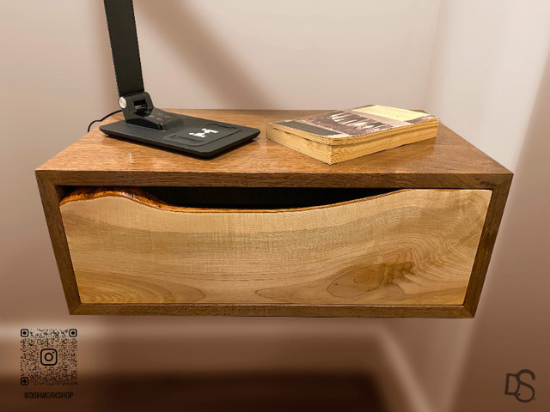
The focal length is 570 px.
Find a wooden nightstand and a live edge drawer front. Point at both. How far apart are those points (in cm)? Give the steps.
Wooden nightstand: at (273, 227), depth ≈ 56.4 cm
Live edge drawer front: at (277, 251), depth ≈ 57.7 cm
Offset across the image ≈ 2.5 cm
Depth offset = 57.7 - 56.4 = 1.3 cm
Straight-line distance = sqrt(offset across the image^2 + depth offset^2) = sqrt(2.5^2 + 1.3^2) = 2.8 cm
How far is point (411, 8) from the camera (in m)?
0.818
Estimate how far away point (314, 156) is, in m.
0.573
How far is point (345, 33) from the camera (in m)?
0.831
